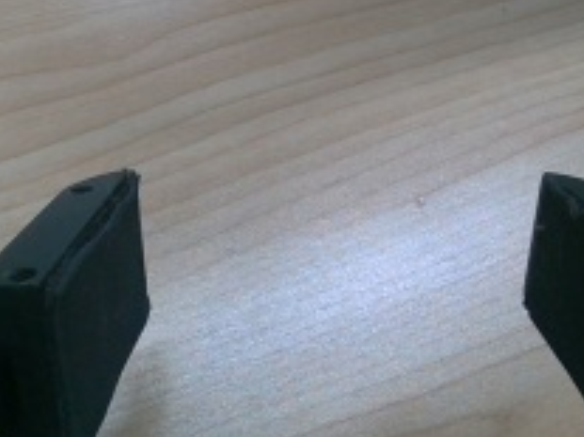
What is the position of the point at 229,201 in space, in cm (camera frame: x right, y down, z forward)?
(-1.5, -0.4, 14.8)

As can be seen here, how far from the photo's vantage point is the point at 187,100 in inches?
6.37

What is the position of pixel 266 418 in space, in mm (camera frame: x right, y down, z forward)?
(-5, 40, 123)

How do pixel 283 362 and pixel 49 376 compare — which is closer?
pixel 49 376

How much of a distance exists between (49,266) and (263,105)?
10.0cm

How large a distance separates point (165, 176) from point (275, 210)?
0.091 ft

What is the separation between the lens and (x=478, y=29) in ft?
0.626

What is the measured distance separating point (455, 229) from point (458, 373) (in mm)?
37

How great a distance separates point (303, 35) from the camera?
0.589ft

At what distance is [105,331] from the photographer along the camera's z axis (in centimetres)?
8.7

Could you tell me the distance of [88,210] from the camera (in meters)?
0.088

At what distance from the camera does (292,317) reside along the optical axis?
0.135m

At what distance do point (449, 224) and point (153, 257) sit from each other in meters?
0.072

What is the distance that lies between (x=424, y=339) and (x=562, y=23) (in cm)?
12.4

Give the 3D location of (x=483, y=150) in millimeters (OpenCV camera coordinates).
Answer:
(52, -18, 166)

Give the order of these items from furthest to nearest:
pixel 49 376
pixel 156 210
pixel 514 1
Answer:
1. pixel 514 1
2. pixel 156 210
3. pixel 49 376

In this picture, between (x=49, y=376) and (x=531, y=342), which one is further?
(x=531, y=342)

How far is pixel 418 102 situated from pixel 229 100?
0.173 feet

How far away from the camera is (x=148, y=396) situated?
0.401ft

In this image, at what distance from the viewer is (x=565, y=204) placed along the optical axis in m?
0.095

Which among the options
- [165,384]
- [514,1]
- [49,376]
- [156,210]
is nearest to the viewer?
[49,376]

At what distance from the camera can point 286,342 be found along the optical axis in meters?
0.131

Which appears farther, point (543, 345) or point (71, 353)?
point (543, 345)
